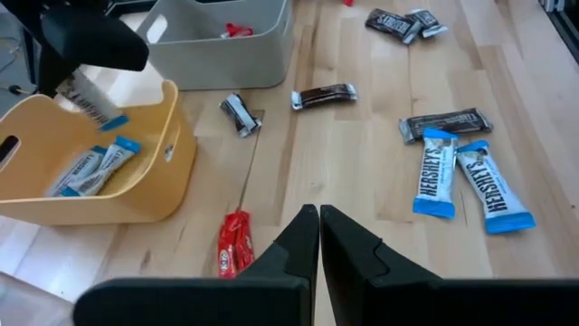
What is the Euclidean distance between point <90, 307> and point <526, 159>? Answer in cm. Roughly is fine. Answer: Close to 35 cm.
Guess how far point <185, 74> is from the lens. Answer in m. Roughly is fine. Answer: Somewhere near 0.39 m.
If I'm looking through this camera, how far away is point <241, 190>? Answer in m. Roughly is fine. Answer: Around 0.31 m.
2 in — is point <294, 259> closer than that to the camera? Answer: nope
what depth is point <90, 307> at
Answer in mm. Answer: I'd say 36 mm.
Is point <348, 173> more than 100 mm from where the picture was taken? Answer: yep
